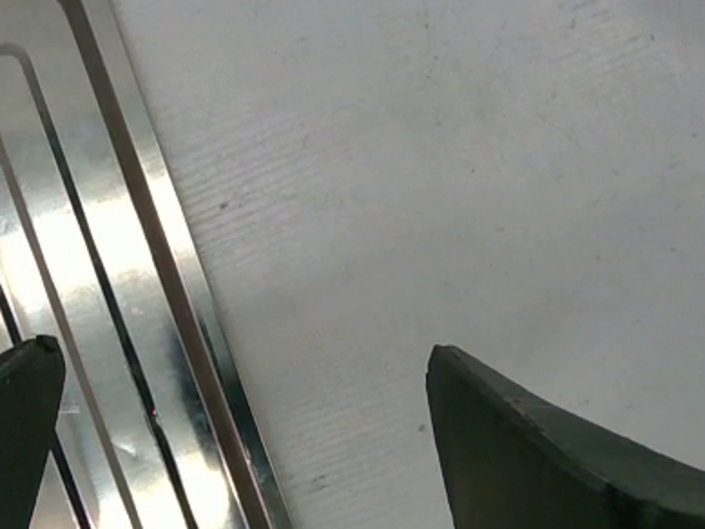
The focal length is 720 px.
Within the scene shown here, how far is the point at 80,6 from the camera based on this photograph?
292mm

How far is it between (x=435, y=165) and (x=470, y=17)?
0.228 feet

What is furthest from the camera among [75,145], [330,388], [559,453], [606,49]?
[606,49]

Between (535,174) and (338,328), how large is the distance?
115 millimetres

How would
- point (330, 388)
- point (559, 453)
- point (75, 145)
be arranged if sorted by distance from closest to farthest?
point (559, 453)
point (75, 145)
point (330, 388)

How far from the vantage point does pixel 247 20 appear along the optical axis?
1.028 feet

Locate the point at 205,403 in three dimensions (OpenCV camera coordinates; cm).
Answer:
(-6.4, 6.1, 30.6)

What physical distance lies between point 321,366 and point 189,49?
0.498 ft

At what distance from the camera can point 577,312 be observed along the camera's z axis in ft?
1.118

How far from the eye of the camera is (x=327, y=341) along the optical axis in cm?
31.9

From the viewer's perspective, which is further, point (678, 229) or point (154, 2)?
point (678, 229)

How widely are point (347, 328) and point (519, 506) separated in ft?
0.733

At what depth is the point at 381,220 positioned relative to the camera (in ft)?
1.063

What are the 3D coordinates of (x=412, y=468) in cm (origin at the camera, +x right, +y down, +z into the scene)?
(2.6, 9.2, 32.6)

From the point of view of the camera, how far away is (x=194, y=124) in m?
0.309

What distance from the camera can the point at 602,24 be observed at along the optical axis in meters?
0.345

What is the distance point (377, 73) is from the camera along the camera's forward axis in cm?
32.4

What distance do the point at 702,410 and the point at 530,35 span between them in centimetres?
19.2

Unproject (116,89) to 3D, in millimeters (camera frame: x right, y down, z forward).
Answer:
(-100, -75, 295)

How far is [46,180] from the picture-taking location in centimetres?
29.4

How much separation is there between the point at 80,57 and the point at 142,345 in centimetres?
12.8

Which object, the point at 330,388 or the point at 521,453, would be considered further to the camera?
the point at 330,388

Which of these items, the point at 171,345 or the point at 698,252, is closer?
the point at 171,345
